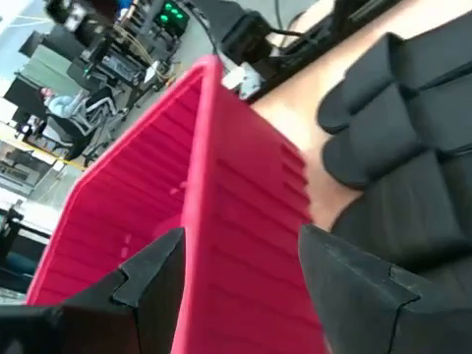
A hand reaching in from which edge of the photo is more likely to knock the laid slide at column 422, row 62, right or left?
1. right
2. left
-> 1
If this photo were flipped top to bottom, which half would the laid slide at column 422, row 62 appear in, right or left?
1. right
2. left
-> 1
